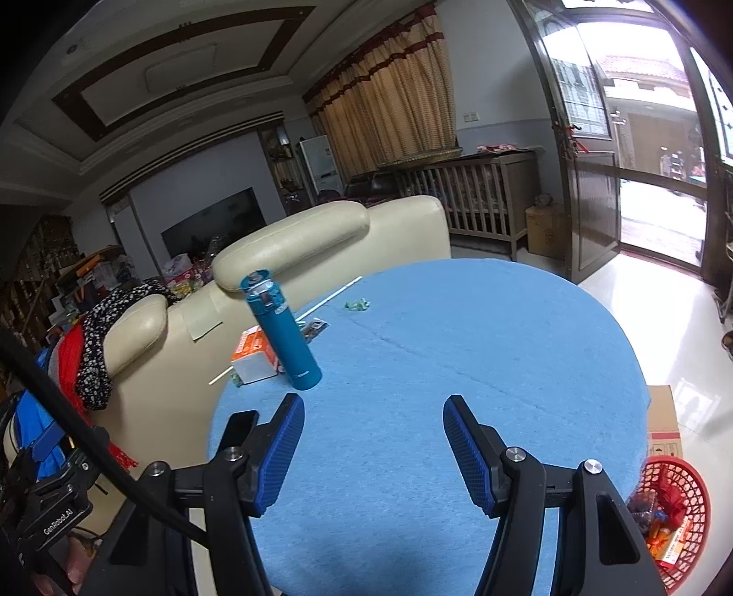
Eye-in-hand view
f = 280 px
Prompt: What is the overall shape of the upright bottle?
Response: Tall and cylindrical

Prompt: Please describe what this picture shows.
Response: The picture shows two gripper arms over a blue-covered table holding a teal bottle and a small box, with a cream sofa, a wooden crib and an open door in the living area beyond.

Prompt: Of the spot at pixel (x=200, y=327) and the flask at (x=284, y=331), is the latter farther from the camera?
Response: no

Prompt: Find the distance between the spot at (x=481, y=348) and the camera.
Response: 483 mm

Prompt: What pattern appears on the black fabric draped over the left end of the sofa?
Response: Small white speckles

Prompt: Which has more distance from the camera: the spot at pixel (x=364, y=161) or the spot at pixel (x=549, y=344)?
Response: the spot at pixel (x=364, y=161)

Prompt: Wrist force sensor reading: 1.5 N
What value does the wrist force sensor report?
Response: 1.5 N

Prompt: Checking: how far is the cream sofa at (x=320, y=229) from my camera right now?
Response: 815 mm

